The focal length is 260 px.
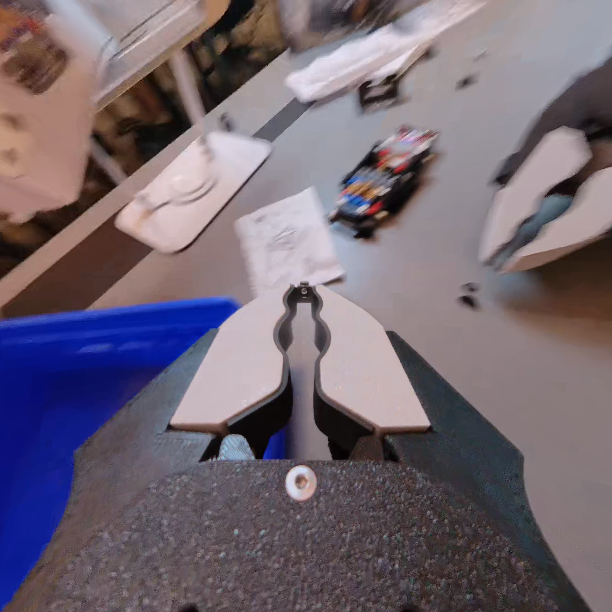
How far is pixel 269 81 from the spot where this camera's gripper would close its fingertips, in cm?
54.8

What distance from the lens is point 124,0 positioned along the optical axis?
0.747ft

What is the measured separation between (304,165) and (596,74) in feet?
0.905

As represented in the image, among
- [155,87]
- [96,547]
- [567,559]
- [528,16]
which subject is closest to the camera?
[96,547]

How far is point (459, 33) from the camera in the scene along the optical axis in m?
0.411

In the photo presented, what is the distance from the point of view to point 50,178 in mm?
206

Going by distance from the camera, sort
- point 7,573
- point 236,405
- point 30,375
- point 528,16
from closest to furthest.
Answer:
point 236,405, point 7,573, point 30,375, point 528,16

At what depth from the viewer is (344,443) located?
72 mm

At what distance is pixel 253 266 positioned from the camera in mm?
295

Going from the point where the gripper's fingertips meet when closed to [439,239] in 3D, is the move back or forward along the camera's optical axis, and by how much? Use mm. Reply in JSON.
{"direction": "forward", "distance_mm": 117}

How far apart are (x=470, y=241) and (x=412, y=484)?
0.265 meters

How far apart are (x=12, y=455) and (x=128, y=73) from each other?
1.267 feet

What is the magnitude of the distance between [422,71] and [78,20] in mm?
426

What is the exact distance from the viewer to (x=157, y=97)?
5.106ft

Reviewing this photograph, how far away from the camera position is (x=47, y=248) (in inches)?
16.40

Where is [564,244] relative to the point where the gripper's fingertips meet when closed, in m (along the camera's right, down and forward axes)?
(0.173, -0.031, 0.027)

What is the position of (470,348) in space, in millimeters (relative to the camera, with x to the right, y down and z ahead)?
(135, 35, 210)

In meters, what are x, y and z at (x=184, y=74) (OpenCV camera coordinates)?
(-0.150, -0.286, 0.317)

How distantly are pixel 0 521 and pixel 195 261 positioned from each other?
306 mm

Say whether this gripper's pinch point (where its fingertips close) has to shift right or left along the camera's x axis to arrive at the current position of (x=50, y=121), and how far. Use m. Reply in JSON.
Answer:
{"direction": "left", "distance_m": 0.191}

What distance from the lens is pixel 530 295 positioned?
0.711ft

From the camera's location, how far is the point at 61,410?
0.274 meters

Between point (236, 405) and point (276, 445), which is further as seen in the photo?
point (276, 445)

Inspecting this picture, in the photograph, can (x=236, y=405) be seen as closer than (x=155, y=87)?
Yes

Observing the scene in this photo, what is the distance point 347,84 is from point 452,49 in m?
0.165

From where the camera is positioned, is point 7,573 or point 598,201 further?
point 7,573

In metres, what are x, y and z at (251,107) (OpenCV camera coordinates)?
(-0.098, -0.357, 0.462)
